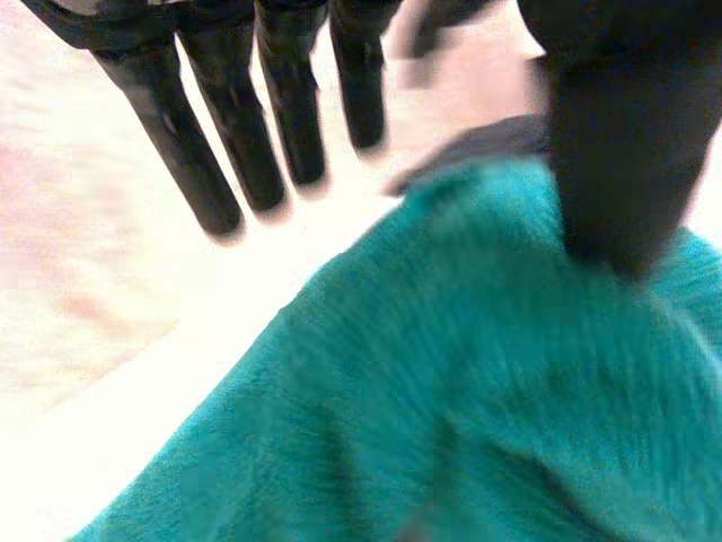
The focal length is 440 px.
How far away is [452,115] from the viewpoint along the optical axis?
1241mm

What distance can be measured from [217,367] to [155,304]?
0.806 feet

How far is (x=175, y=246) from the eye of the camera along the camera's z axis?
2.233ft

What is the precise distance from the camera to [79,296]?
587 mm

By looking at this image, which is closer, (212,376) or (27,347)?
(212,376)

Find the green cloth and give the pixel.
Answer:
(451, 396)

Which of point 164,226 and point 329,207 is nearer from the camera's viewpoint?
point 164,226

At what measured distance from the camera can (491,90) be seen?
4.605ft

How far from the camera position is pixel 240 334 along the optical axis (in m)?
0.533

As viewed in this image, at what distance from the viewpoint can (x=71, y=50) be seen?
593 millimetres

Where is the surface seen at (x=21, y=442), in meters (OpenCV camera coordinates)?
(-0.401, 0.197, 0.517)

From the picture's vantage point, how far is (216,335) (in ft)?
1.877

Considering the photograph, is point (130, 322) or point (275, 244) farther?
point (275, 244)

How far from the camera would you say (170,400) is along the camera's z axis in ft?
1.462

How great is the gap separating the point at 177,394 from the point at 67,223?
12.06 inches

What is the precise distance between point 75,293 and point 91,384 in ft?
0.411

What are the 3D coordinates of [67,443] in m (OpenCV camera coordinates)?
(-0.307, 0.176, 0.457)

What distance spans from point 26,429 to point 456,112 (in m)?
1.184
